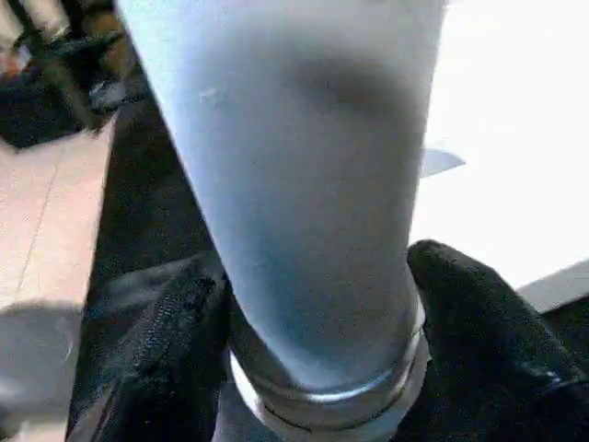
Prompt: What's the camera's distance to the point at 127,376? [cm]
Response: Approx. 6.0 cm.

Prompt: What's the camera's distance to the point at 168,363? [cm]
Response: Approx. 6.4 cm.

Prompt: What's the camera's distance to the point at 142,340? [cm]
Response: Approx. 6.5 cm.

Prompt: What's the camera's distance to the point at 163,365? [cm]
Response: Approx. 6.3 cm.

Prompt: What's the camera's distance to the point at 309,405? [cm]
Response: Approx. 9.0 cm.

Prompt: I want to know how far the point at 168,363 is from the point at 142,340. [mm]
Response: Approx. 7 mm.

